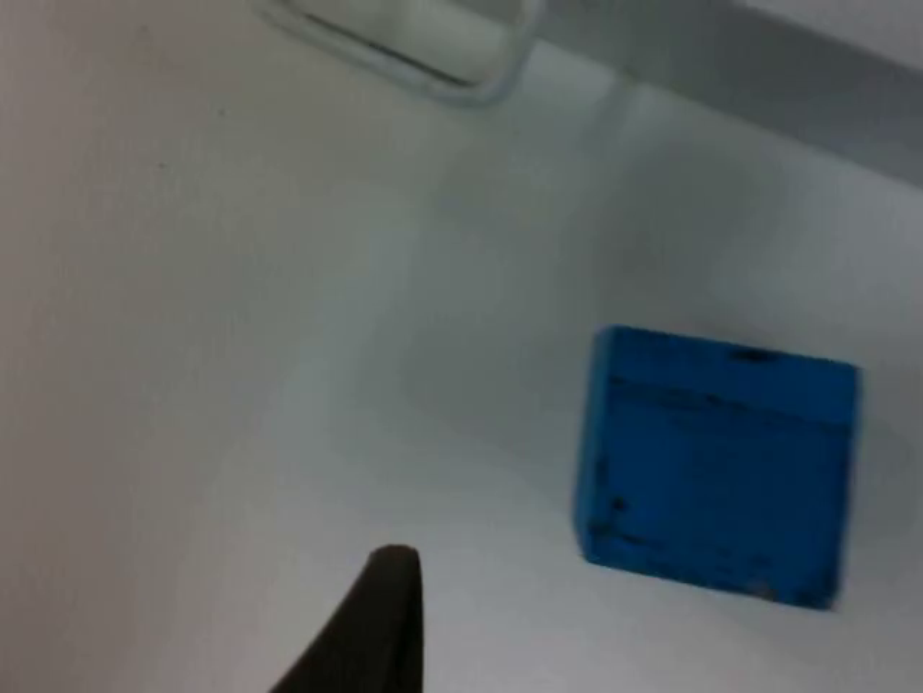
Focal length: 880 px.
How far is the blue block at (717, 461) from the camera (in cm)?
17.0
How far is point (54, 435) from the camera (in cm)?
24.1
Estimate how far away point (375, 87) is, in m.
0.235
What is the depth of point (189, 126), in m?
0.240
